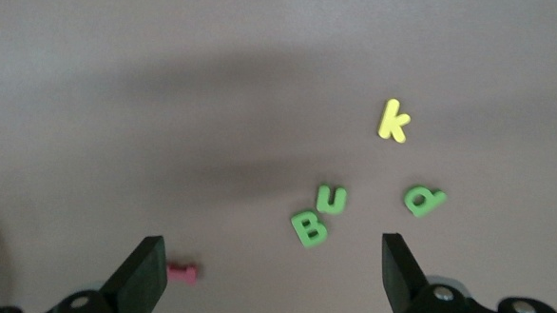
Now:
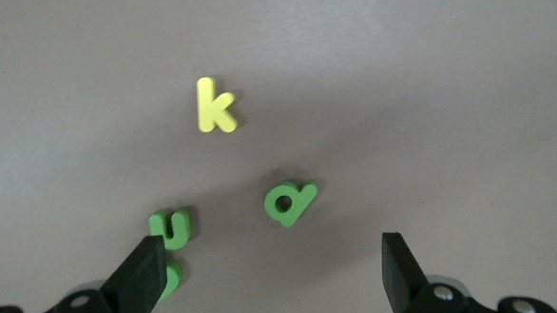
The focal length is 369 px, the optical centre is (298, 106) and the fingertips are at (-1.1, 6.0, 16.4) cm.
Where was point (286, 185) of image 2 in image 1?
[424, 187]
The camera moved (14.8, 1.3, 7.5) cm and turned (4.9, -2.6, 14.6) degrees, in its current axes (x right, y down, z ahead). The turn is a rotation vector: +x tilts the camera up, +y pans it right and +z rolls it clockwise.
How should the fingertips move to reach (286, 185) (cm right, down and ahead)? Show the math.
In image 1: (424, 187)
Lens distortion: small
Corrected for the turn = (424, 187) rotated by (-4.9, 2.6, -14.6) degrees = (467, 184)
Disparity in x = 467 - 286 = 181 px
Pixels from centre = 467 - 298 = 169 px
Depth = (focal length * move right - pixels from centre * move ahead) / disparity = (369 * 14.8 - 169 * 7.5) / 181 = (5461.2 - 1267.5) / 181 = 4193.7 / 181 = 23.2 cm
Right of the camera = (x - centre x) * depth / focal length = (286 - 298) * 23.2 / 369 = -0.8 cm
Down from the camera = (y - centre y) * depth / focal length = (185 - 106) * 23.2 / 369 = 5.0 cm
From the fingertips = (right, down, depth) - fingertips = (-0.8, 5.0, 23.2) - (-1.1, 6.0, 16.4) = (0.3, -1.0, 6.8) cm
Between the fingers? no
